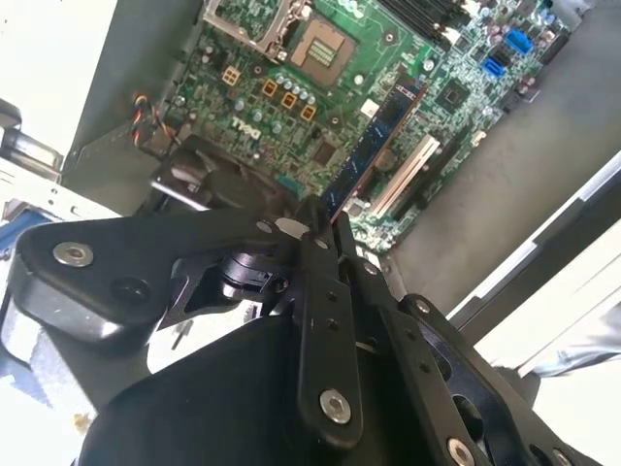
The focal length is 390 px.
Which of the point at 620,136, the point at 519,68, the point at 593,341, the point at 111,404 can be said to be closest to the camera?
the point at 111,404

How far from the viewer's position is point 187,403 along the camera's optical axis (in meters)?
0.060

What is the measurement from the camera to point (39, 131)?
0.188 meters

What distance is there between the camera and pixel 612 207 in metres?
0.195

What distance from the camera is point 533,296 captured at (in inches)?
8.70

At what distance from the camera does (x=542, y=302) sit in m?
0.221

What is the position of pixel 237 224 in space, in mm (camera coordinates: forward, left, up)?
(109, 21, 2)

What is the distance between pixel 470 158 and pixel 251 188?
20.3cm

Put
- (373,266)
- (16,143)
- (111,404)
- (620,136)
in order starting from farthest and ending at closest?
(620,136), (16,143), (373,266), (111,404)

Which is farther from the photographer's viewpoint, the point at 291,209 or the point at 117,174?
the point at 291,209

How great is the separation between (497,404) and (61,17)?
0.215m

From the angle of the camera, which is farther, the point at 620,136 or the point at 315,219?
the point at 620,136

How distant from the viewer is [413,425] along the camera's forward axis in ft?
0.219

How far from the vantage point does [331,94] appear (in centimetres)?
31.8

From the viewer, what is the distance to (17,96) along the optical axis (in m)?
0.179

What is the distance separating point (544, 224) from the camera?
0.693ft

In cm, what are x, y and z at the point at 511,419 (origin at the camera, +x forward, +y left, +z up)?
(8.4, -4.5, -4.1)

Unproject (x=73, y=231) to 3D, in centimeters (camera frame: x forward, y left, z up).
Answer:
(7.6, 4.7, 0.0)

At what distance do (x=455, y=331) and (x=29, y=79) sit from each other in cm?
21.0

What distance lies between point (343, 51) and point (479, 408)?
0.914ft

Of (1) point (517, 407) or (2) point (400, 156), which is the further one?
(2) point (400, 156)

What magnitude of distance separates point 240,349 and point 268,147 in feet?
0.927
